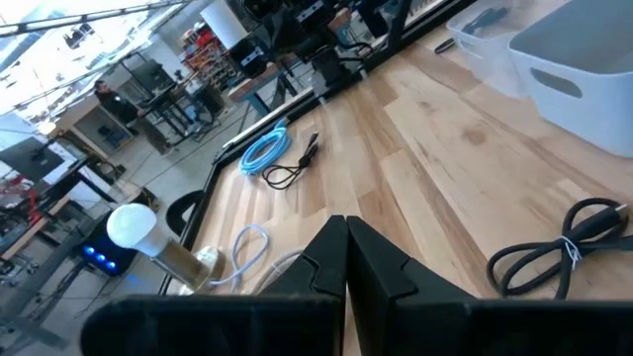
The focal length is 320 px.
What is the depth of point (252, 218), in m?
0.532
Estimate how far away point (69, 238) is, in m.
3.093
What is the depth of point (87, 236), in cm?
305.2
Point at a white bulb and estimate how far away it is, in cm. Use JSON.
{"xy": [135, 233], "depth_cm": 40.7}
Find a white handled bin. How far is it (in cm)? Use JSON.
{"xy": [572, 50], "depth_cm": 31.1}
